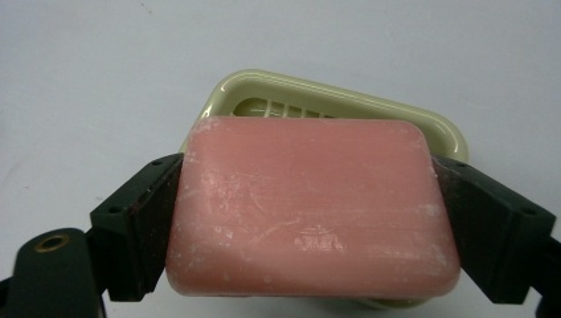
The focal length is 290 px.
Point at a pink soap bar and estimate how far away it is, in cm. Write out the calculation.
Location: (310, 217)
Opposite edges: (176, 205), (444, 210)
Apparent span = √((444 − 176)² + (210 − 205)²) = 268 px
True span ≈ 7.1 cm
Depth = focal length × true span ÷ apparent span = 290 × 7.1 ÷ 268 = 7.7 cm
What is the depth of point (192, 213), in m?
0.073
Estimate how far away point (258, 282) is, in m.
0.067
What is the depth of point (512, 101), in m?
0.159
